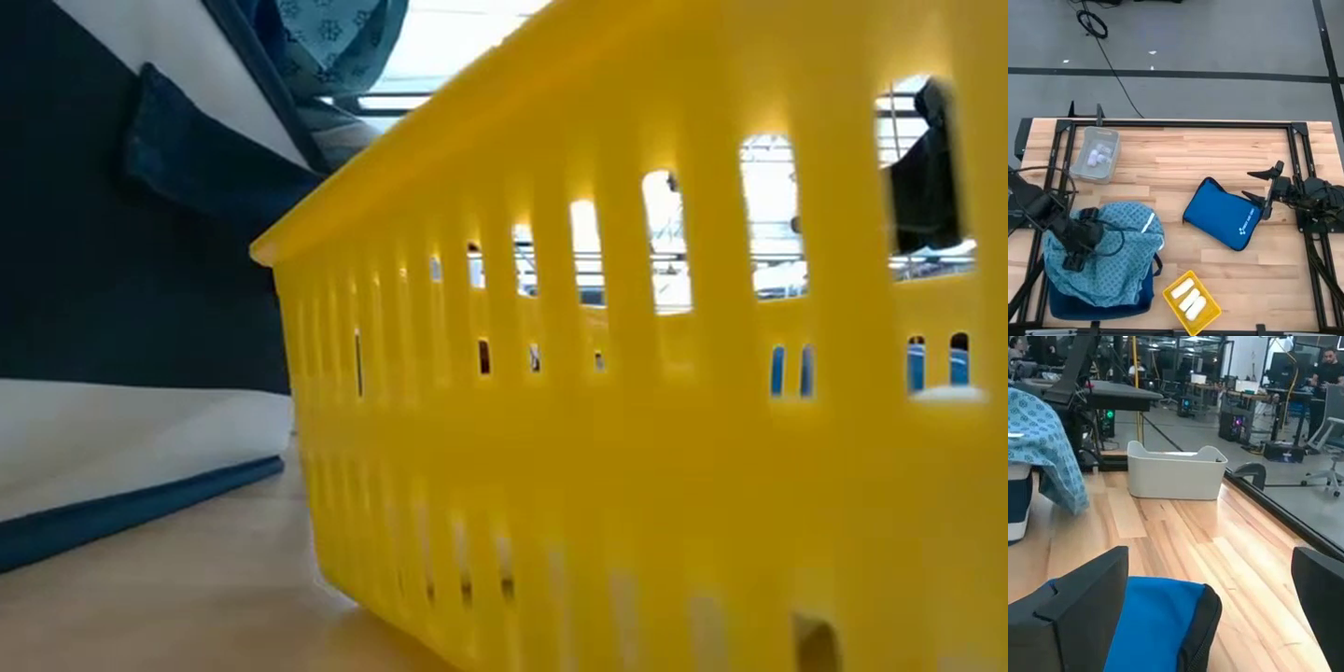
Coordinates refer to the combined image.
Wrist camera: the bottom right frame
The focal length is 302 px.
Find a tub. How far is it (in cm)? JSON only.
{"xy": [1175, 471], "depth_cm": 56.7}
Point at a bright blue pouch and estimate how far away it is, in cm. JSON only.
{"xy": [1157, 610], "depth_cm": 22.7}
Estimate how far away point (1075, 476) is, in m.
0.414
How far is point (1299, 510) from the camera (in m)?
2.821
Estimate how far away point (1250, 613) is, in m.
0.327
